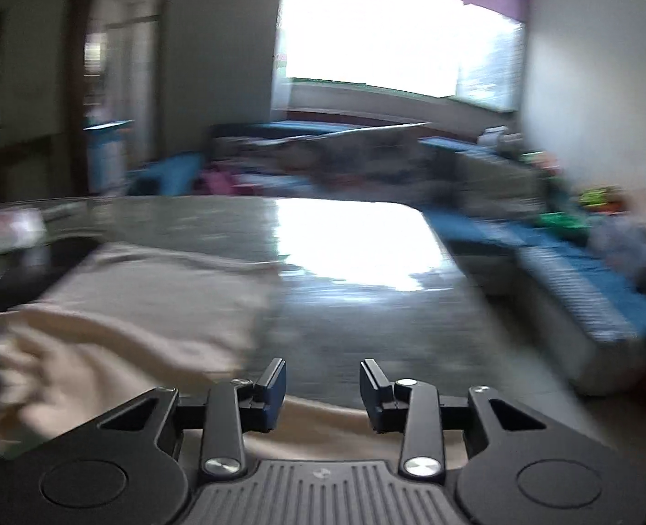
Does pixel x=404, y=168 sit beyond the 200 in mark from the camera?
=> no
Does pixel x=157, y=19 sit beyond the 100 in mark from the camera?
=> no
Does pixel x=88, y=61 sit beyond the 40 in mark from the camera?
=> yes
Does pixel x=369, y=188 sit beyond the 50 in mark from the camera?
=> yes
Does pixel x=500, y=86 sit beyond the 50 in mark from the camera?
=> yes
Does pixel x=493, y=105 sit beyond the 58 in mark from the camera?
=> yes
